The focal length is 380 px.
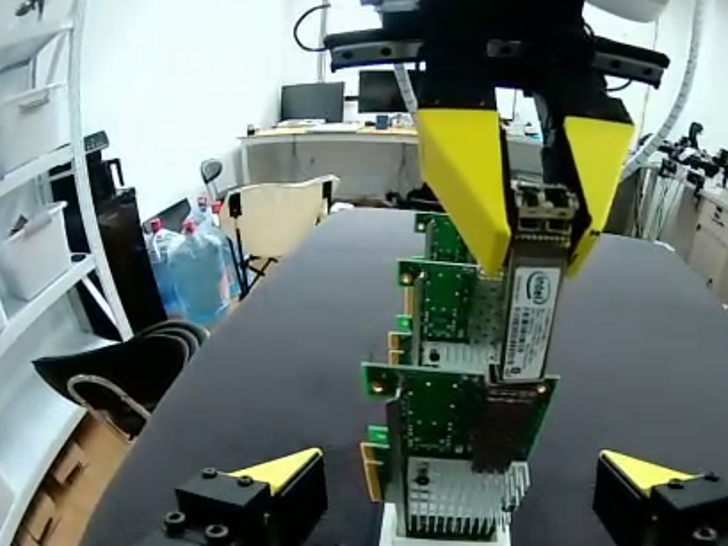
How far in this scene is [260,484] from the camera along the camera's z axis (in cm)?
7.3

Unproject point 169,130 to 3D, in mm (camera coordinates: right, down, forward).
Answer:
(-1285, -915, 2049)

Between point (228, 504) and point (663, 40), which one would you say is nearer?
point (228, 504)

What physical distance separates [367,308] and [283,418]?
173 mm

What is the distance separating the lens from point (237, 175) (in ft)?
9.20

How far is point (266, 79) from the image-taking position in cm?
281.8

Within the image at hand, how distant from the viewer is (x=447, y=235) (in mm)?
247

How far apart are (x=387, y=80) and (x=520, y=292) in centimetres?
295.3

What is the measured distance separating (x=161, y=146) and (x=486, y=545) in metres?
2.50

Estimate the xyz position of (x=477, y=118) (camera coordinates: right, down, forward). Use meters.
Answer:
(0.035, -0.053, 0.115)

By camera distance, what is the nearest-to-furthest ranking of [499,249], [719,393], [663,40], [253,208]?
[499,249], [719,393], [253,208], [663,40]

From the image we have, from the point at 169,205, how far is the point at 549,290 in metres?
2.55

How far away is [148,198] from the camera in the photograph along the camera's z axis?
201.1cm

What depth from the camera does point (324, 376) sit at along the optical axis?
32.8 centimetres

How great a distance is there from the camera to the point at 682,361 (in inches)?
11.46

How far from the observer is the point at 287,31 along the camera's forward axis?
9.376 feet

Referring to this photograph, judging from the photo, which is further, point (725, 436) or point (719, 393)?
point (719, 393)

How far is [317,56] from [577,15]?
133.22 inches

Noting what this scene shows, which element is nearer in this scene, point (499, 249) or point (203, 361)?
point (499, 249)

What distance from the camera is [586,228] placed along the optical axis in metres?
0.10

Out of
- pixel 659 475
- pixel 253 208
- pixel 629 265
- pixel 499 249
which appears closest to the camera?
pixel 659 475

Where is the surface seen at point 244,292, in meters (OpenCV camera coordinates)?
(-0.554, 0.076, 1.670)

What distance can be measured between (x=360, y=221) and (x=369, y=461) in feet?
1.85
